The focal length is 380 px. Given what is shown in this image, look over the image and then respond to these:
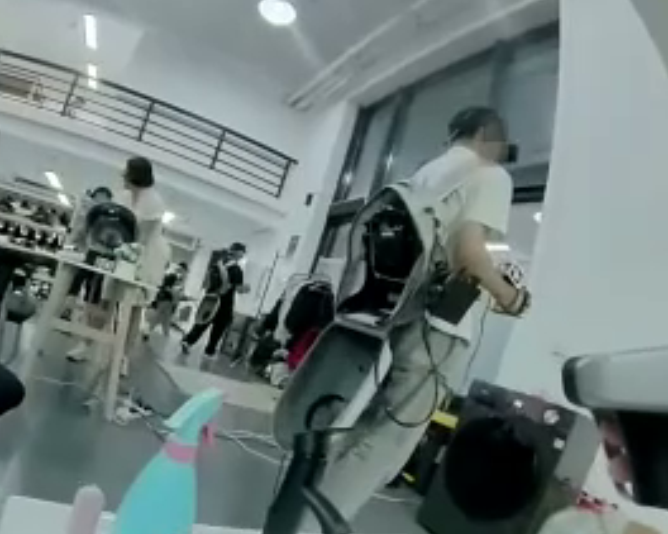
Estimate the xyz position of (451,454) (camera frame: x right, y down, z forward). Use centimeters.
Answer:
(66.3, 93.7, 190.1)

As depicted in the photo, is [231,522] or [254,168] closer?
[231,522]

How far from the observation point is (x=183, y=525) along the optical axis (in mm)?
274

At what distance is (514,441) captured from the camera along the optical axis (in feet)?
5.556

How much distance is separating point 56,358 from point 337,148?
494.2 centimetres

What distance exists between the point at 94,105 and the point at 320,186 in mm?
3612

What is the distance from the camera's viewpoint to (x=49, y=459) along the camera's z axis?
3.273ft

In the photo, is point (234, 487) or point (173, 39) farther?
point (173, 39)

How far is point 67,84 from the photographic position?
4.883m

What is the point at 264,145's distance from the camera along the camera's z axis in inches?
251.83

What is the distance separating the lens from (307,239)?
18.758 feet

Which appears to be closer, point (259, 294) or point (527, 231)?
point (527, 231)

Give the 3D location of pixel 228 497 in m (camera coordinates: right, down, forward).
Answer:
(-0.399, 0.964, 1.367)

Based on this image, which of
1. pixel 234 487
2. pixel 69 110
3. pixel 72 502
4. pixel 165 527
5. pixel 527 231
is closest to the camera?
pixel 165 527

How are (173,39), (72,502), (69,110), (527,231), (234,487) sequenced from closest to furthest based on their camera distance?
(72,502) < (234,487) < (527,231) < (69,110) < (173,39)

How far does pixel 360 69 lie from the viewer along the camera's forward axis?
5.659m

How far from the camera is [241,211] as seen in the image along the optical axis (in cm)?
613.0

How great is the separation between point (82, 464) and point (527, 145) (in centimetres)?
418.8

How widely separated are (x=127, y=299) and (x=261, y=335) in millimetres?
3625

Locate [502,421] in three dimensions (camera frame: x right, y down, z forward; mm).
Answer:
(852, 700, 1795)

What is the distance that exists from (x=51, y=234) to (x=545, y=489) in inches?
244.30

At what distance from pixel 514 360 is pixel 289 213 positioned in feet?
14.321

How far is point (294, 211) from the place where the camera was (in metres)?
6.166
